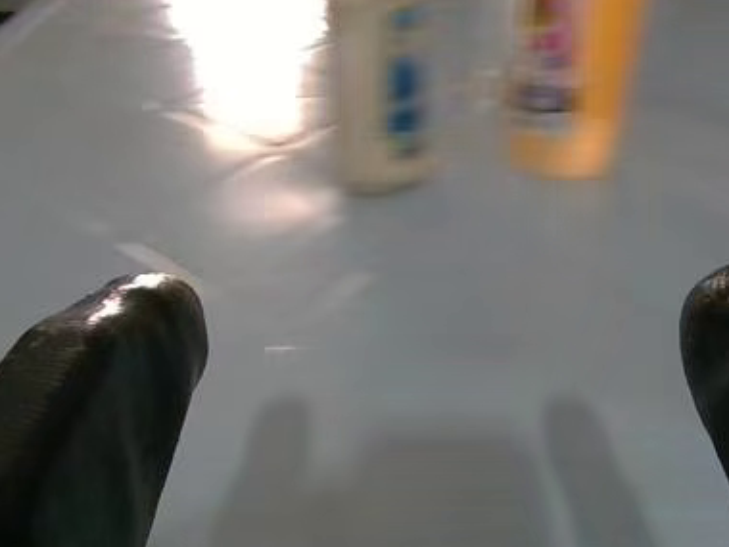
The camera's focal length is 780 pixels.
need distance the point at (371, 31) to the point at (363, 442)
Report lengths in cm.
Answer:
18.2
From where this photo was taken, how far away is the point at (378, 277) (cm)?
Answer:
31.4
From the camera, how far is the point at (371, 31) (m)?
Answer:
0.333
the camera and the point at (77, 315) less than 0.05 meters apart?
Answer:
No.
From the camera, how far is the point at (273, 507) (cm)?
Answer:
21.8
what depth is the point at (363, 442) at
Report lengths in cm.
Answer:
23.7
